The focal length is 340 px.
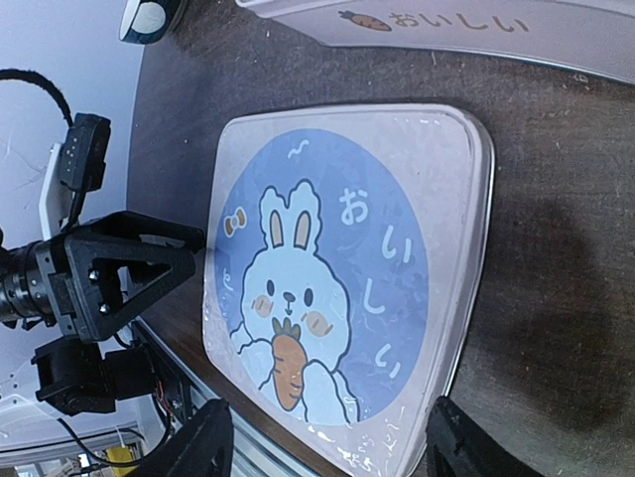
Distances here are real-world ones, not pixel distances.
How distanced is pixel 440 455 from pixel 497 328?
0.175 ft

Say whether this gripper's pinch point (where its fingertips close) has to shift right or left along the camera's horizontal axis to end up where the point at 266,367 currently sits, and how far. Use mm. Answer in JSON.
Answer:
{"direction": "left", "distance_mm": 37}

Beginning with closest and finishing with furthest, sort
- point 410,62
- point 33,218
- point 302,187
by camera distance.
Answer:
point 410,62 → point 302,187 → point 33,218

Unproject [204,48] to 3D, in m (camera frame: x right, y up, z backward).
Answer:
(-0.112, 0.179, -0.274)

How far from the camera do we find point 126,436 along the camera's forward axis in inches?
19.71

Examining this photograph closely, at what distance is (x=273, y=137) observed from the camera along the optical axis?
0.184 meters

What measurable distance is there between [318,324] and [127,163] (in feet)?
1.540

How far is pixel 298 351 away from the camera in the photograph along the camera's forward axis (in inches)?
6.94

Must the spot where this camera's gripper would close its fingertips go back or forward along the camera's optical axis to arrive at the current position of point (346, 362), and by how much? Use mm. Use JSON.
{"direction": "forward", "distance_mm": 61}

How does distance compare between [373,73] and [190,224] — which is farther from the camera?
[190,224]

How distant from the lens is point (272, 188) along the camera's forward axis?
0.187 metres

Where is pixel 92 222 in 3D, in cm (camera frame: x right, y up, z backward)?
(-16.6, 1.0, -20.5)

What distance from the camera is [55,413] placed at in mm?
254

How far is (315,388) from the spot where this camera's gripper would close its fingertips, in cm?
8.1

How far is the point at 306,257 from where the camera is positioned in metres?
0.170

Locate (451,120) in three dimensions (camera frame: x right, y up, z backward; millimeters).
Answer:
(47, 42, -112)

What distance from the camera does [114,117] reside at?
0.456 m

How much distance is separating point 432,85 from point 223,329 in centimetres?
20.3

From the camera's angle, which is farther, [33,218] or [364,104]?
[33,218]

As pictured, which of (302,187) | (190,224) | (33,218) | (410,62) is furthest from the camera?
(33,218)

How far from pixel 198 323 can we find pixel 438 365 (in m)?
0.227

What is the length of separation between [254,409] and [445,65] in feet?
0.811

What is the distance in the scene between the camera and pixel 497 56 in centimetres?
10.4

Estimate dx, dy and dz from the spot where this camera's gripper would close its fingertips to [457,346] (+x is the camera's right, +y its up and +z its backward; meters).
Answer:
(0.052, 0.011, -0.029)

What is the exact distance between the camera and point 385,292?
13.7cm

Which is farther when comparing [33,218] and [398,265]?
[33,218]

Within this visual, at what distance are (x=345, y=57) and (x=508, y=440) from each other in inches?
7.58
